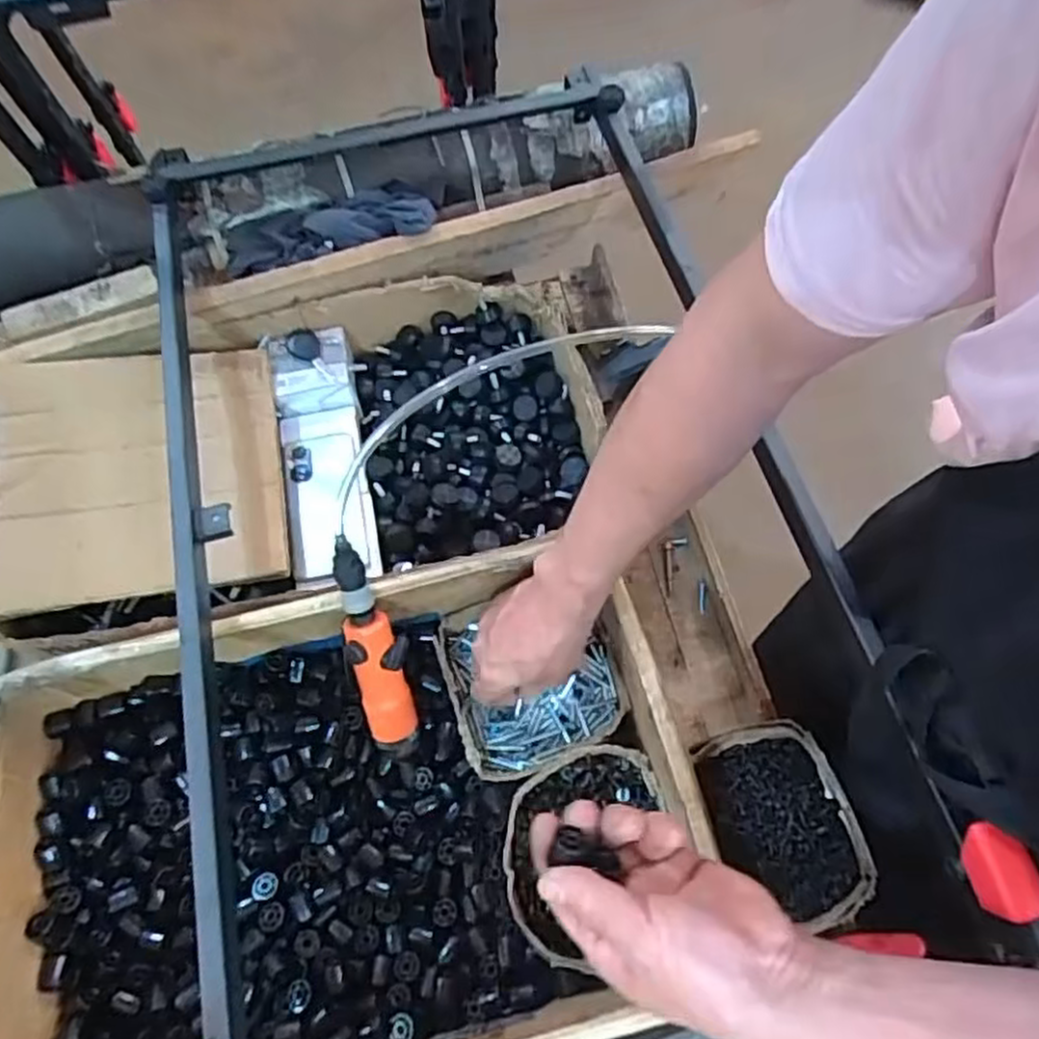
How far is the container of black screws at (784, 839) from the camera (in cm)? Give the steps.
Opposite edges: (744, 727), (826, 932)
Physical span ≈ 19.4 cm
Span in pixels = √((826 - 744)² + (932 - 727)²) = 221 px
Focal length ≈ 740 px
Depth = focal length · physical span / span in pixels = 740 · 19.4 / 221 = 65.0 cm
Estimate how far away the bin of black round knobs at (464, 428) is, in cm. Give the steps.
Opposite edges: (444, 308), (498, 547)
Physical span ≈ 25.6 cm
Span in pixels = √((498 - 444)² + (547 - 308)²) = 245 px
Depth = focal length · physical span / span in pixels = 740 · 25.6 / 245 = 77.3 cm
